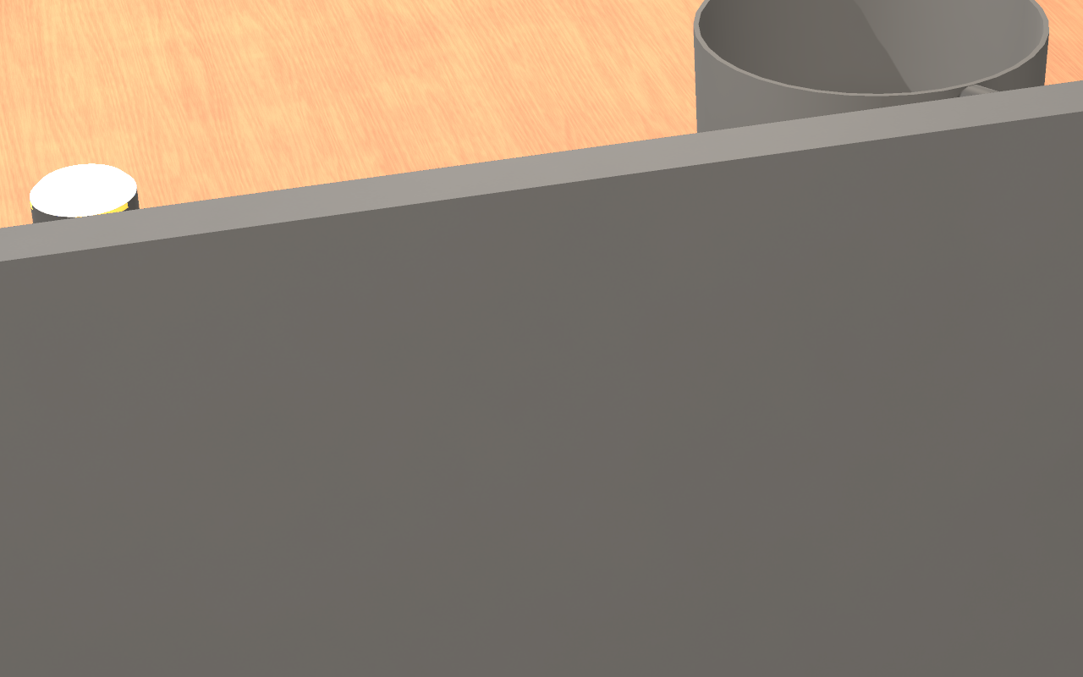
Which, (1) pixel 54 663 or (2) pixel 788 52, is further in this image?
(2) pixel 788 52

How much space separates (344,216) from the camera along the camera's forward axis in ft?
2.474

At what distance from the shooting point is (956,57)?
1.646m

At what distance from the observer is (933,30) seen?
164.7cm

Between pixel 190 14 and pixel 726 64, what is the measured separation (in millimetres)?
521

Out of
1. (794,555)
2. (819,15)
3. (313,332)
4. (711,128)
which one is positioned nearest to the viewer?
(313,332)

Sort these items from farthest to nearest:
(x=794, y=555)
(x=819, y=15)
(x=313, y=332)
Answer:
1. (x=819, y=15)
2. (x=794, y=555)
3. (x=313, y=332)

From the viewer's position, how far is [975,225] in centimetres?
80.4

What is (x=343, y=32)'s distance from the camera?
186.0 centimetres

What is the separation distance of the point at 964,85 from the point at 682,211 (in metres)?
0.729

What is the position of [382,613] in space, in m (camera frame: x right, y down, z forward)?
(-0.048, 0.082, 0.820)

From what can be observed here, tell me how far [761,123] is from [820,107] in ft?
0.131

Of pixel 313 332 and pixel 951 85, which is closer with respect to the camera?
pixel 313 332

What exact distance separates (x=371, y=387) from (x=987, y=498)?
8.02 inches

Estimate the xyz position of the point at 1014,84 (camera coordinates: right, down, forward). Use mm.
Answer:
(258, -139, 1499)

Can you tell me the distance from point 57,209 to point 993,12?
0.582m

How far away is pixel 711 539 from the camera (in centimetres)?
83.6

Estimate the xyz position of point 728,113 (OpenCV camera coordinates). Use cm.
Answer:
(10.4, -12.5, 152.5)

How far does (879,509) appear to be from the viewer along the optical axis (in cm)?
84.6

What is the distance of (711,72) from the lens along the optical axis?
60.22 inches

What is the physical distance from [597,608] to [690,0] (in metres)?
1.099

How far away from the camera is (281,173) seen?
1.674 meters
